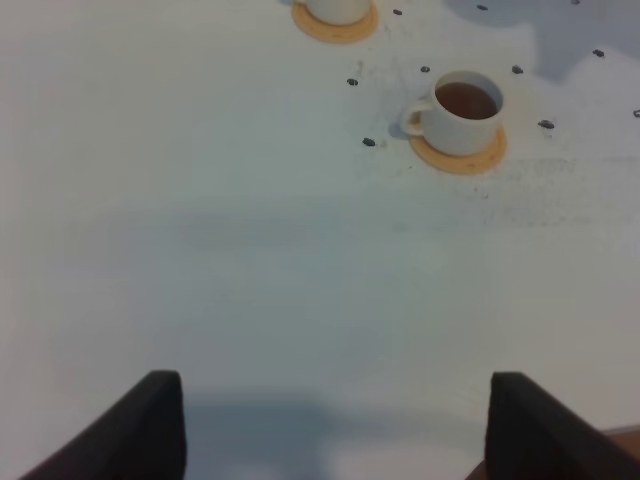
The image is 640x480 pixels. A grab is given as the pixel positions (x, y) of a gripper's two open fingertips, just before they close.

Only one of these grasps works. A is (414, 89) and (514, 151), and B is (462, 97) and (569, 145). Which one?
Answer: A

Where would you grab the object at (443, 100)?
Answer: [[421, 95], [493, 156]]

